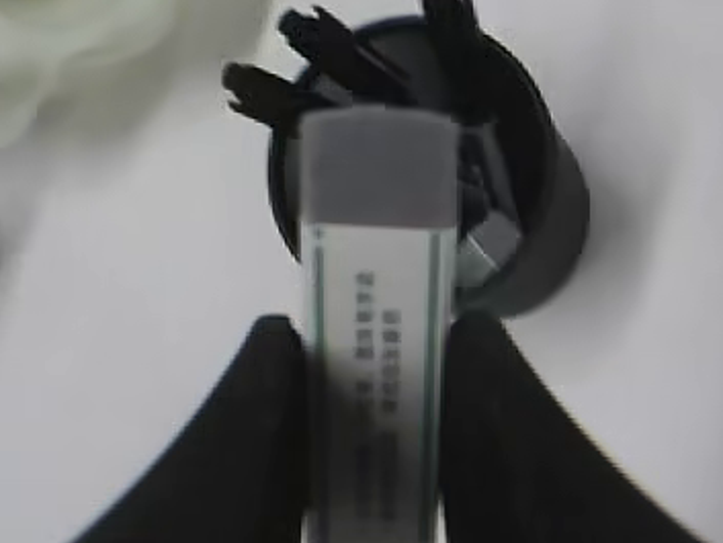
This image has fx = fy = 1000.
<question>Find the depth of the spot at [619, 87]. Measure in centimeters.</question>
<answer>33.6</answer>
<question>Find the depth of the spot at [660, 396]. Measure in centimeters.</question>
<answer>32.6</answer>
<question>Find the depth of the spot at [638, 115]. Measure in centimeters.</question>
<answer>33.4</answer>
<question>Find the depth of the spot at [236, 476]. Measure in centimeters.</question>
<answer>8.6</answer>
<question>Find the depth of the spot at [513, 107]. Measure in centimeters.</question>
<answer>27.2</answer>
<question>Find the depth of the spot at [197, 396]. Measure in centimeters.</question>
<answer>38.3</answer>
